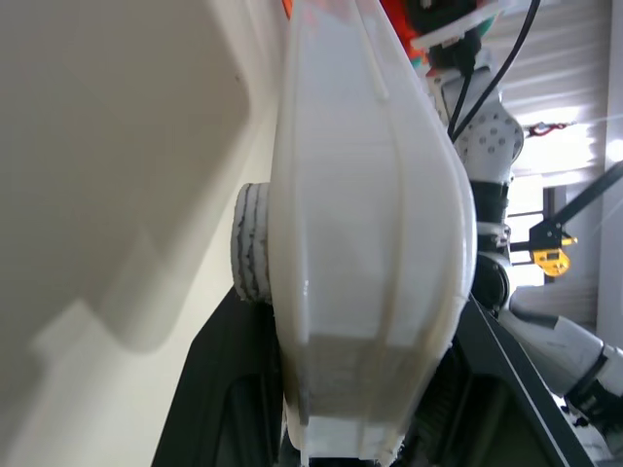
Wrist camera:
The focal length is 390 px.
distance camera to point (278, 368) (centimeters) ... 7
camera-to-box near (371, 243) distance (centimeters) ... 5
farther target (point (370, 33), point (447, 80)) ... point (447, 80)
farther from lens, point (510, 159) or point (309, 95) ... point (510, 159)
Euclidean distance the box near (371, 243) to point (447, 80) (centimeters) ... 33
straight-line distance point (278, 368) to point (370, 33) (centimeters) ... 7
point (424, 260) / point (510, 159) distance (centimeters) ... 35
point (321, 74) observed depth (centimeters) ... 7
